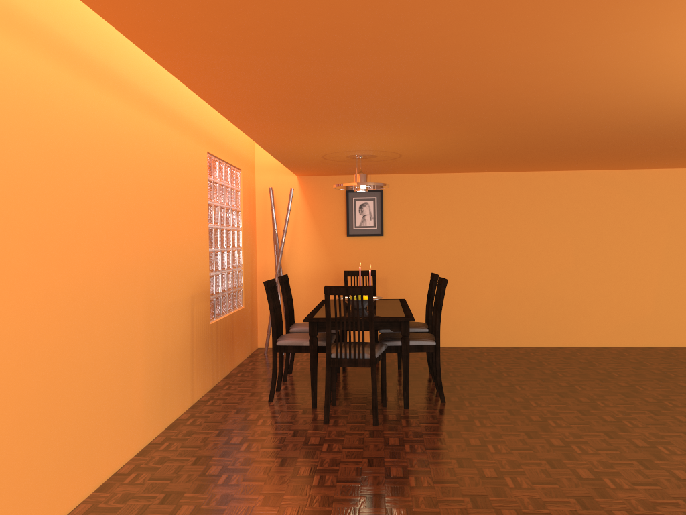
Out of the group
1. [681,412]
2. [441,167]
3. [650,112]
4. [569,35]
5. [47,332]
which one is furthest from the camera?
[441,167]

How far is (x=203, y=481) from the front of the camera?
262 centimetres

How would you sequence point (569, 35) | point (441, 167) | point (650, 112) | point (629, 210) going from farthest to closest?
point (629, 210)
point (441, 167)
point (650, 112)
point (569, 35)

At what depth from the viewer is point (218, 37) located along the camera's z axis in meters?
1.93

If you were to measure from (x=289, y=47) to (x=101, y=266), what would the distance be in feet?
4.29

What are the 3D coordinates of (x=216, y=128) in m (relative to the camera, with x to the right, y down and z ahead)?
(-0.97, -0.98, 4.52)

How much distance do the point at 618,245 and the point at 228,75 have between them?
4.64m

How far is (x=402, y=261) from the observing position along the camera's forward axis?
588 centimetres

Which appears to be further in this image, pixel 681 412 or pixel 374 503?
pixel 681 412

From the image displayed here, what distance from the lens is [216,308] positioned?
14.9 ft

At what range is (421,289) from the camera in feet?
19.3

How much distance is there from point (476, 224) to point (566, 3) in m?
4.21

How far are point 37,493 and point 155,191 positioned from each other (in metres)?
1.67

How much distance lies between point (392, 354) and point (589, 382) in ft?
5.88

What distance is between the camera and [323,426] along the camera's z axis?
3393mm

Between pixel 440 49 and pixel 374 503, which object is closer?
pixel 440 49

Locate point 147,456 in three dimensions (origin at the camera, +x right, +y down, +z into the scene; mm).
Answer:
(-969, 985, 2937)

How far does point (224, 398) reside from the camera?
4029 mm

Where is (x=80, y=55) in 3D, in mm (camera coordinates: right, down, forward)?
(-1088, -836, 2459)

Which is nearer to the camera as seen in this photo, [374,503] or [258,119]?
[374,503]

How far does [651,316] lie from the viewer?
18.9 feet

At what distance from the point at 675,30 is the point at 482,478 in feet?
6.22

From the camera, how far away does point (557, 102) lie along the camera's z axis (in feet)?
9.49
